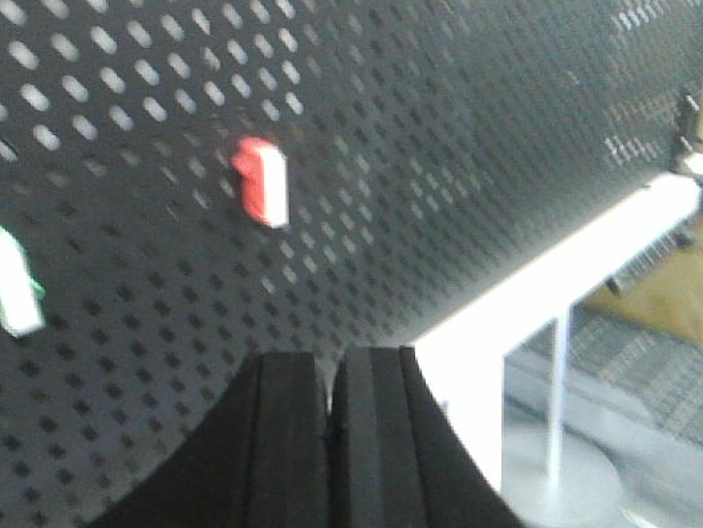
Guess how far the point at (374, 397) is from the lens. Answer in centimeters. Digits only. 9.5
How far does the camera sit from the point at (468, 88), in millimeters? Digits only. 445
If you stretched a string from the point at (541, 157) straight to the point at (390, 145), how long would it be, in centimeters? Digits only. 18.7
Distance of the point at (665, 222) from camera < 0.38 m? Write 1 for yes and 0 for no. 0
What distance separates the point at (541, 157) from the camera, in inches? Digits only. 21.3
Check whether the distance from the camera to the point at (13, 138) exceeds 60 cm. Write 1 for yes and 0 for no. 0
